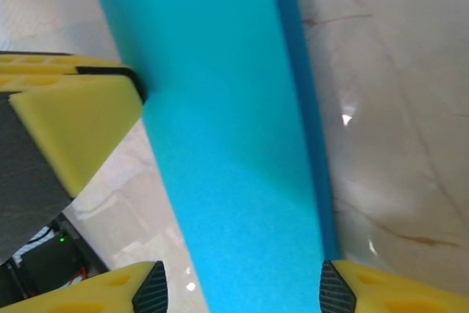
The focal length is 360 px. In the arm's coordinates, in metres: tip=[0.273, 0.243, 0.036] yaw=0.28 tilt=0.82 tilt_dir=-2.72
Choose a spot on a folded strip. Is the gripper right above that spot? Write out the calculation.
Folded strip: at (224, 150)
Spot straight below the gripper: (295, 237)
Error right in the image ≈ -0.030 m
Error up in the image ≈ 0.017 m
Image right, in the arm's axes = (cos(yaw), sin(yaw)) = (cos(0.28), sin(0.28)) = (0.961, 0.276)
Image up, in the arm's axes = (-sin(yaw), cos(yaw)) = (-0.276, 0.961)
Move = error right × image right + error up × image up = -0.030 × (0.961, 0.276) + 0.017 × (-0.276, 0.961) = (-0.034, 0.008) m
Goal = tip + move = (0.273, 0.243) + (-0.034, 0.008) = (0.239, 0.251) m
Length of the move = √((-0.034)² + 0.008²) = 0.035 m
Lined up (within 0.02 m)? 0.035 ≥ 0.02, so no
